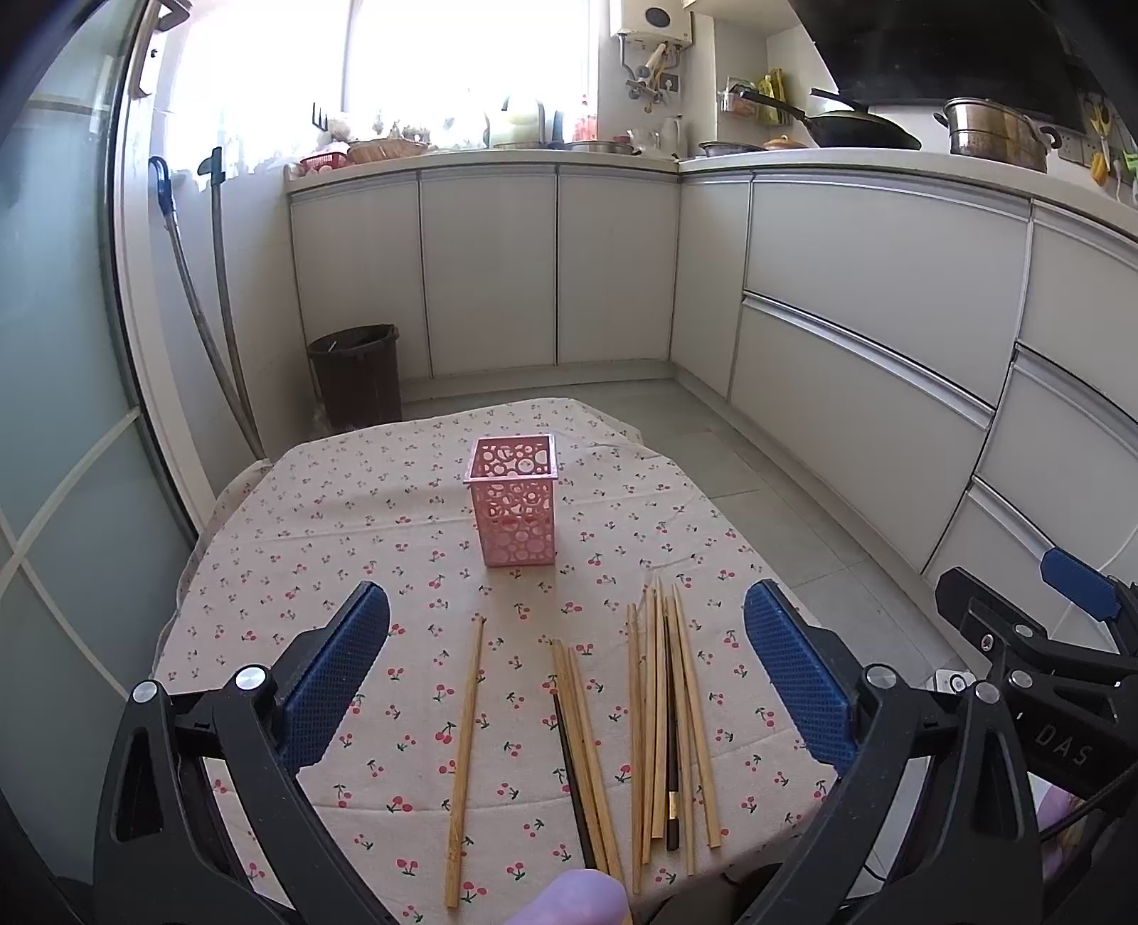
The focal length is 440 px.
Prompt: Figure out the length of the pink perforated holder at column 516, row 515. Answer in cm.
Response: 12.1

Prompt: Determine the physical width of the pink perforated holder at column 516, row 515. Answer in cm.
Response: 6.9

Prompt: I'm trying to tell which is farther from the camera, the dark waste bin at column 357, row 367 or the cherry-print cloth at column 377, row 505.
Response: dark waste bin

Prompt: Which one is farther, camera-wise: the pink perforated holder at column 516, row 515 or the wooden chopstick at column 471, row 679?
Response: pink perforated holder

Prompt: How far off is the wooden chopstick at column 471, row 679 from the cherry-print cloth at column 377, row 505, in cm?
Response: 26.1

